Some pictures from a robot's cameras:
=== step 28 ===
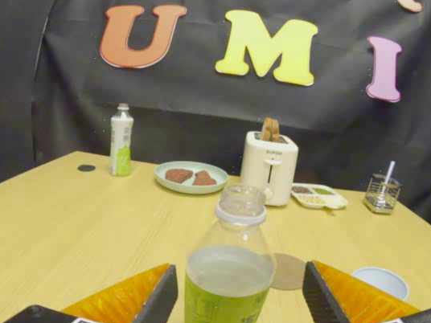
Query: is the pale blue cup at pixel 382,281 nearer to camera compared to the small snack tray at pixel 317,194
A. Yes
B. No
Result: A
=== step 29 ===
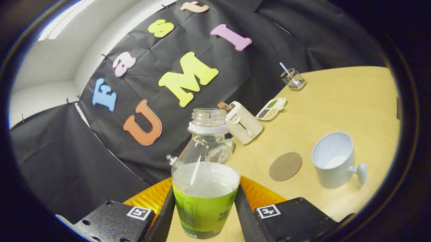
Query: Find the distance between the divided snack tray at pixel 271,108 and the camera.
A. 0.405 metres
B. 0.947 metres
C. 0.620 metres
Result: C
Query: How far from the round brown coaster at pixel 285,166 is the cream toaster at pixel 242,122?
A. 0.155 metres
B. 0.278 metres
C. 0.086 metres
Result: B
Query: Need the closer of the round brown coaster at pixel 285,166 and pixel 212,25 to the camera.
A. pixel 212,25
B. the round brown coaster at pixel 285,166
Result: B
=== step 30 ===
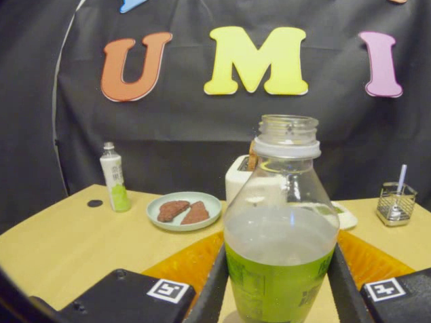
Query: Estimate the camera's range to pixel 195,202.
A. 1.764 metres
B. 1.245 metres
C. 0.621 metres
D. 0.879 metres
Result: C
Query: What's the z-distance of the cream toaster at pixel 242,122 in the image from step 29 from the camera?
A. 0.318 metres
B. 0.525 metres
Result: B
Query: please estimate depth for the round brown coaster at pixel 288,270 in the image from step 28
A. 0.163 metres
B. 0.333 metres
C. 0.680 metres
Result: B
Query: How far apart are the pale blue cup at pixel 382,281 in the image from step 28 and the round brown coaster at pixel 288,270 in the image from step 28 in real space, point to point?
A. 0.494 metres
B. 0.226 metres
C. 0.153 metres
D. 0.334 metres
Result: C
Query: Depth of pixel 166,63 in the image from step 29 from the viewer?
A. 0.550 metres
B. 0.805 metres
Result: B
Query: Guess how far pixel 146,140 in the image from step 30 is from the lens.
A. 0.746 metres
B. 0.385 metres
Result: A
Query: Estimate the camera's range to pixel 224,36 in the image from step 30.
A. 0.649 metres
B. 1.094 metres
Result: A
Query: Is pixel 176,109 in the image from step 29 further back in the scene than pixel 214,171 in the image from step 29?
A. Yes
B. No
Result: A
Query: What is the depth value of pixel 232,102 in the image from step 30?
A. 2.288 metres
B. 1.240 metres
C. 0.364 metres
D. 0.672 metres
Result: D
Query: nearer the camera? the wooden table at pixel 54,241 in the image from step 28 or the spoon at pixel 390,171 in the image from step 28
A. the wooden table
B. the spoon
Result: A
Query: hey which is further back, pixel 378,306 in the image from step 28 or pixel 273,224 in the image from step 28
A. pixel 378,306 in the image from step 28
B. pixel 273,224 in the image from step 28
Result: B
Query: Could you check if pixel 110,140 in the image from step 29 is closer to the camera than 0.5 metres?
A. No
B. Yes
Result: A
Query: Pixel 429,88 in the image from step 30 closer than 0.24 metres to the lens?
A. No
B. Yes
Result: A
